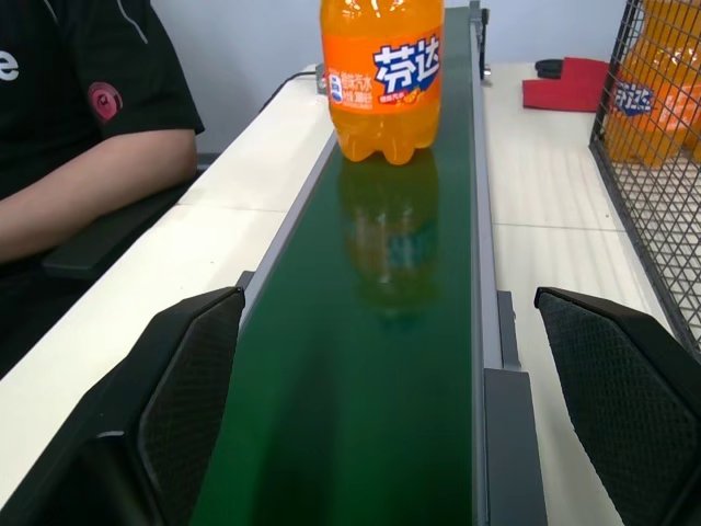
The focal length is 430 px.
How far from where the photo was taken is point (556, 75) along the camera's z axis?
0.50m

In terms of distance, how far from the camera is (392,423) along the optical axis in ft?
0.41

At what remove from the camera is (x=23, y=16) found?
18.78 inches

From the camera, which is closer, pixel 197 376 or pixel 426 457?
pixel 197 376

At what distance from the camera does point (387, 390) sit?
0.434ft

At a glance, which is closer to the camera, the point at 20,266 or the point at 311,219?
the point at 311,219

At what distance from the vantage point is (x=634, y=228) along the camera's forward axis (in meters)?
0.29

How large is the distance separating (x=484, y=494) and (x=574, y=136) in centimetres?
38.1

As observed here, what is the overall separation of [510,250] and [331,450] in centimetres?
21.1

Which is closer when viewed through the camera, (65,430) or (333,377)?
(65,430)

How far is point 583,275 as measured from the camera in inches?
10.35

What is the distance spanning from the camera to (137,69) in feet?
1.72

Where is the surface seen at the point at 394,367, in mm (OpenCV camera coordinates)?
(14, 33, 139)

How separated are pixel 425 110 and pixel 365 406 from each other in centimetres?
16.6

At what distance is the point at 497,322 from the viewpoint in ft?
0.49

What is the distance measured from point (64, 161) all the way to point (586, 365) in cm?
63.3

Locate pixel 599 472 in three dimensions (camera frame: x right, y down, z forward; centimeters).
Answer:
(4.4, 3.7, 7.6)
